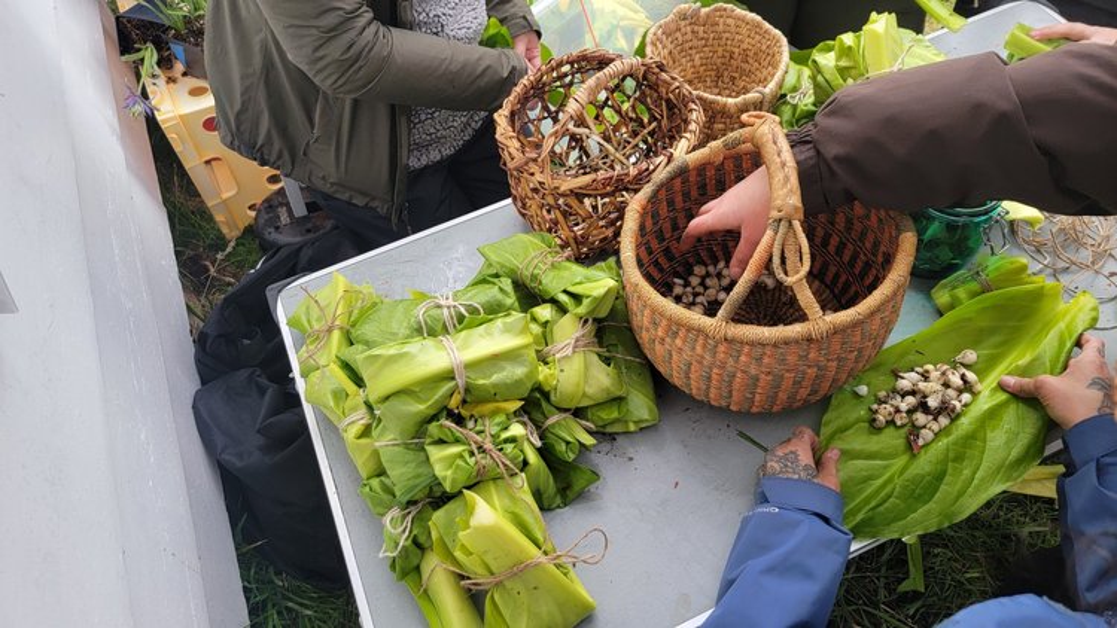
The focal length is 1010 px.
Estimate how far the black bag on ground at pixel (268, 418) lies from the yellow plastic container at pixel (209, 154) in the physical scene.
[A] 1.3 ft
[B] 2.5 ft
B

